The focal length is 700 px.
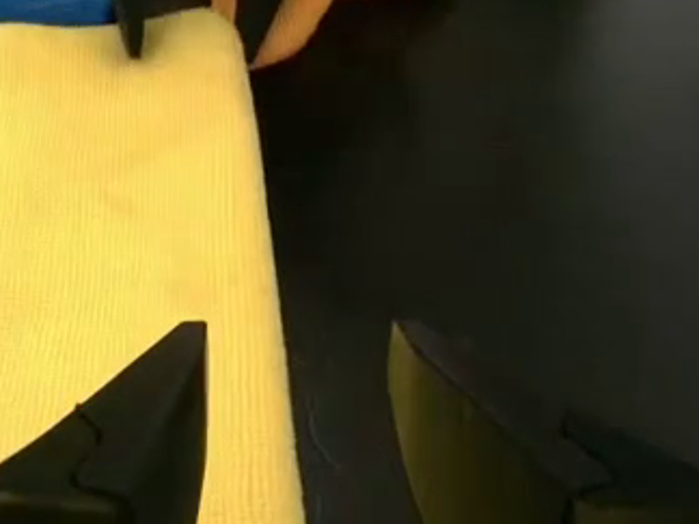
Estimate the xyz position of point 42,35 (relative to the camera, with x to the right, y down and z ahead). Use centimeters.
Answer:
(-11.4, -8.4, 24.3)

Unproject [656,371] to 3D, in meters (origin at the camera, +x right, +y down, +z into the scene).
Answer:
(0.083, 0.030, 0.208)

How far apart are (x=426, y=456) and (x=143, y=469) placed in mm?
44

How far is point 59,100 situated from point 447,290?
0.145m

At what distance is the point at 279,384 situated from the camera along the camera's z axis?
0.184 m

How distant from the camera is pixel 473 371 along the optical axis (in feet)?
0.296

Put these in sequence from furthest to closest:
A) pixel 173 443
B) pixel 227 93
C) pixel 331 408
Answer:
1. pixel 227 93
2. pixel 331 408
3. pixel 173 443

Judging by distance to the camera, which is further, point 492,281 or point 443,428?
point 492,281

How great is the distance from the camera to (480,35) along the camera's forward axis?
0.293 m

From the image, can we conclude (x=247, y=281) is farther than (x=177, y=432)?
Yes

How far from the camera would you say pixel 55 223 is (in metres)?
0.201

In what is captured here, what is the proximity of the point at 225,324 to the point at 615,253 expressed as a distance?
125 mm

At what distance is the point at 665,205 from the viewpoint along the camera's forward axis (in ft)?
0.805

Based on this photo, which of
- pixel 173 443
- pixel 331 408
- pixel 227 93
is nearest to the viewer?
pixel 173 443

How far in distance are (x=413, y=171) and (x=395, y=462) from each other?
10.3 centimetres

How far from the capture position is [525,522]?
2.79 inches

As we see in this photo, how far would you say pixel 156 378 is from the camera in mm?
82

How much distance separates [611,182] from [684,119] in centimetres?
4.6

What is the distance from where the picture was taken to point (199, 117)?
0.229 meters

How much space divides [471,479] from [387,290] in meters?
0.136

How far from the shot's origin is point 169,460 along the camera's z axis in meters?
0.072

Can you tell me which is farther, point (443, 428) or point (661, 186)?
point (661, 186)

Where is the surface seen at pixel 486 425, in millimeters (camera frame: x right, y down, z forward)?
(14, 17, 77)
